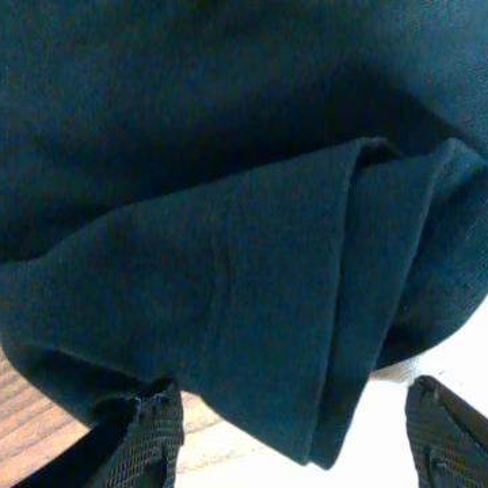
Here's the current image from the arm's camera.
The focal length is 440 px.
What 3D move, in the hand's own frame, puts the fingertips on the dark fabric near (214, 195)?
Options: left: 0.6 inches, up: 1.7 inches, forward: 0.4 inches | left: 0.6 inches, down: 1.7 inches, forward: 0.4 inches
left: 0.6 inches, up: 1.7 inches, forward: 0.4 inches

